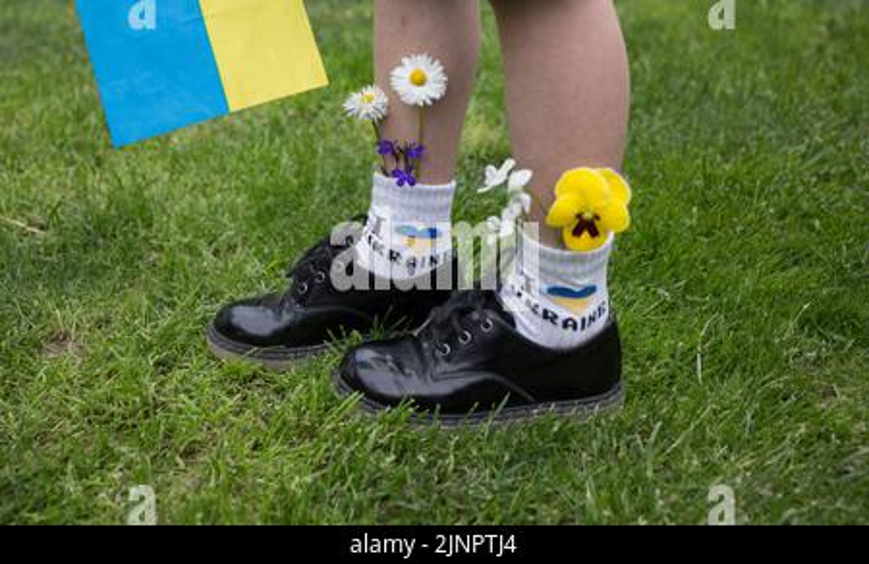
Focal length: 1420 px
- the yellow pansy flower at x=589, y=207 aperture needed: 0.06 meters.
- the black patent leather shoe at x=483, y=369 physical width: 0.10 meters.
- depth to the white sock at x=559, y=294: 1.08 meters.
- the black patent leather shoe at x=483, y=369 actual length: 0.22 meters.
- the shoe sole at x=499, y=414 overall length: 0.22 meters.
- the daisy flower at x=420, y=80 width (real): 0.04 meters.
